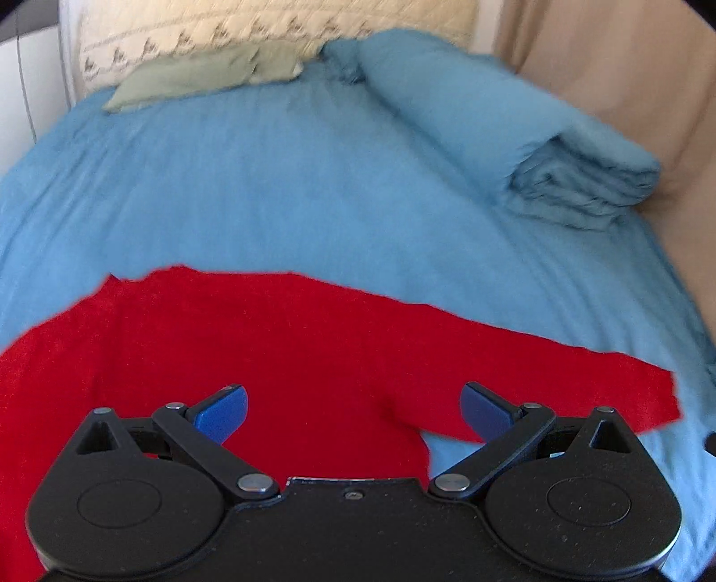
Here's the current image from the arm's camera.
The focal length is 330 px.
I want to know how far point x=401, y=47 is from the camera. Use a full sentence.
The camera sees point x=401, y=47 at a depth of 670 mm.
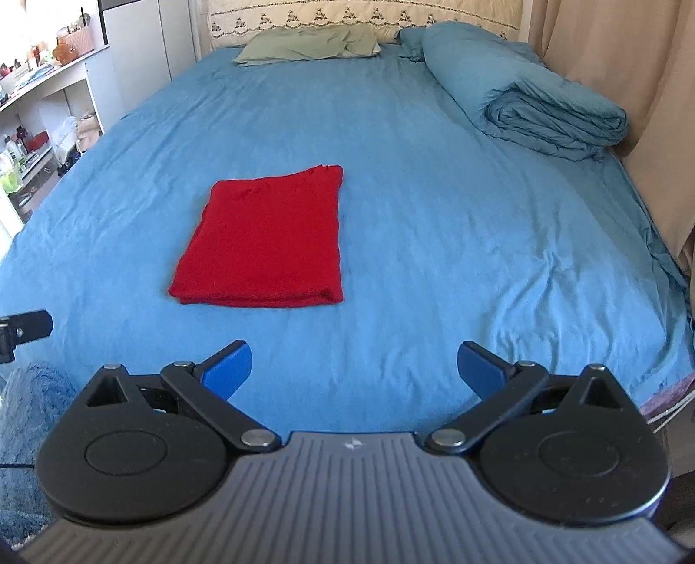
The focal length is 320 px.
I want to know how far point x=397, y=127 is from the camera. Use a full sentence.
The camera sees point x=397, y=127 at a depth of 778 mm.
